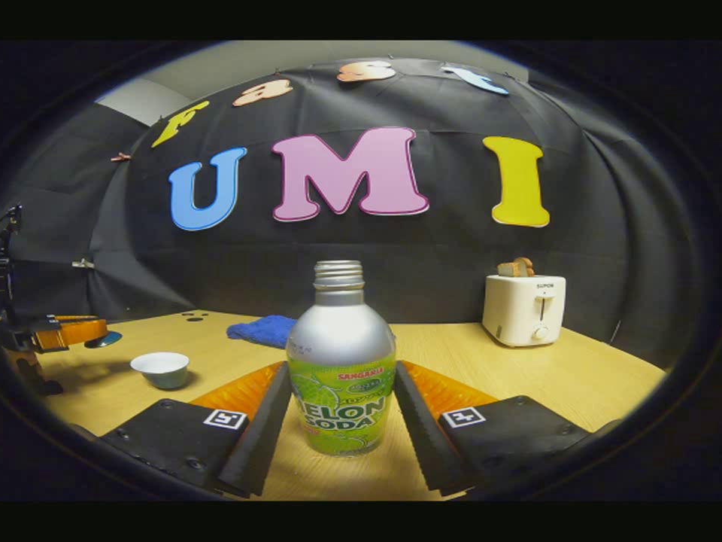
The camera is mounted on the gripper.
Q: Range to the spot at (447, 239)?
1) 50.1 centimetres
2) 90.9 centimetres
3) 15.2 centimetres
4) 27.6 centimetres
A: 1) 50.1 centimetres
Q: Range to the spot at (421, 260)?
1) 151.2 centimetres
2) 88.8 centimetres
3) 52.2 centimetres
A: 3) 52.2 centimetres
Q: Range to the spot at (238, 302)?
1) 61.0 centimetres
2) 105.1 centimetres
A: 1) 61.0 centimetres
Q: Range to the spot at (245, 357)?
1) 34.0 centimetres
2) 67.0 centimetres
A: 1) 34.0 centimetres
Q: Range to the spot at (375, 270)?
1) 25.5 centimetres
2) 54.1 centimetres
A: 2) 54.1 centimetres
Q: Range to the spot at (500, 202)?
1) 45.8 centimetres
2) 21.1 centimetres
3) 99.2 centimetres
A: 1) 45.8 centimetres
